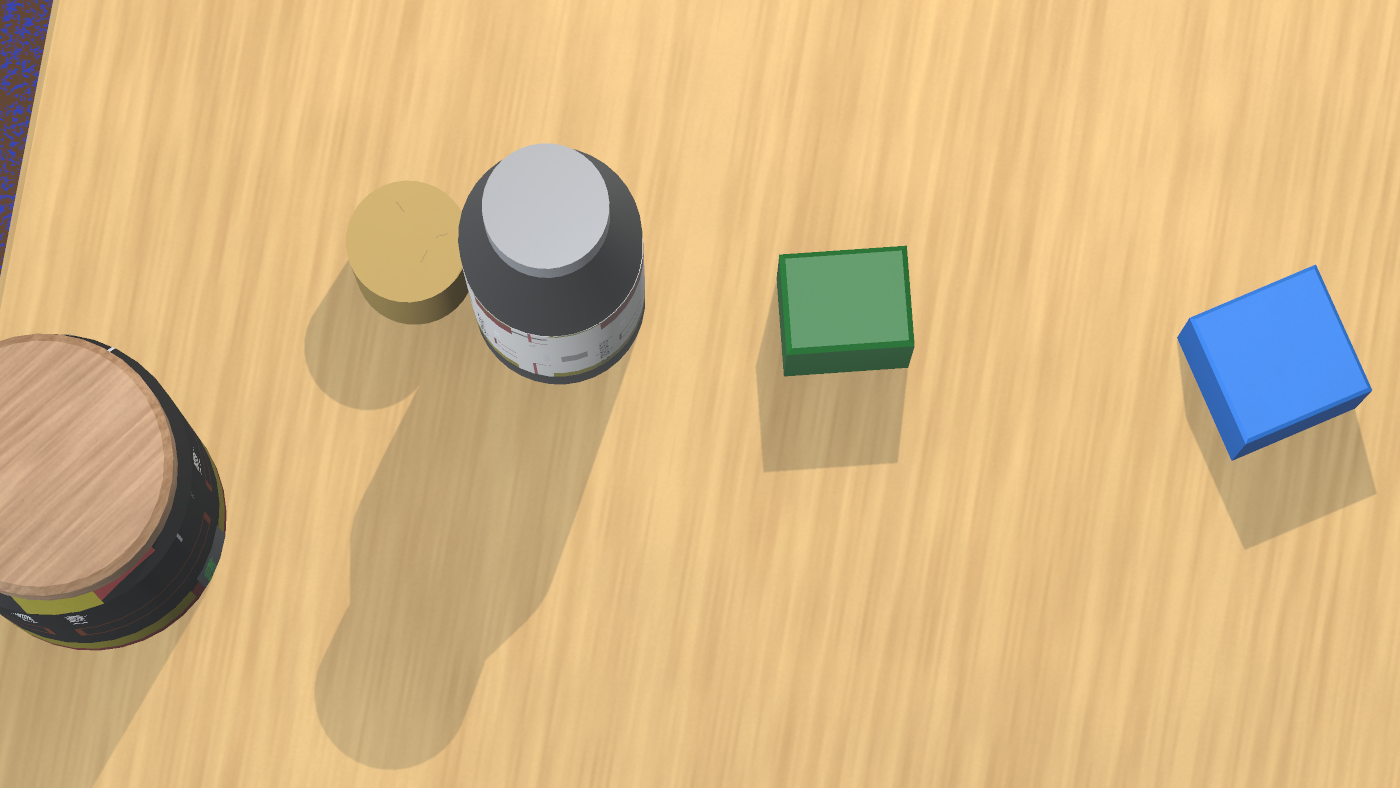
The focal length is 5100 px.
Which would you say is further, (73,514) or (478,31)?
(478,31)

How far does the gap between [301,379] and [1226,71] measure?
0.842 ft

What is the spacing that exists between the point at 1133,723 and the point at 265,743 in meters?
0.225

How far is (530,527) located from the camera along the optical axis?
1329 millimetres

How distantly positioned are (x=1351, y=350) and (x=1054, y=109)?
106mm

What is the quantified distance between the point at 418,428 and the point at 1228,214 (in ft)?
0.721

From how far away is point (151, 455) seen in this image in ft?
3.969

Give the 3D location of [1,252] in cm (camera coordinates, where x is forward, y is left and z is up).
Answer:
(203.8, 27.9, 5.6)

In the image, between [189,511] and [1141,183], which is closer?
[189,511]

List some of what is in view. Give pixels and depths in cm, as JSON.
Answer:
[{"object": "bottle", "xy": [554, 263], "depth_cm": 119.8}]

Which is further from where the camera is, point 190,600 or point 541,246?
point 190,600

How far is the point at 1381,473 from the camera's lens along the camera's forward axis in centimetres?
133.1

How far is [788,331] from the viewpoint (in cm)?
129.5

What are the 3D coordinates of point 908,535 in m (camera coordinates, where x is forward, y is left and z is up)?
(1.329, -0.054, -0.037)

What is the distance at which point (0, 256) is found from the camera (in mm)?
2038

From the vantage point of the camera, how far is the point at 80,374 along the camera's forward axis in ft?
3.978

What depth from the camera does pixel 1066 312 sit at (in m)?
1.337

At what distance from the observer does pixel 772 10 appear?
1348mm
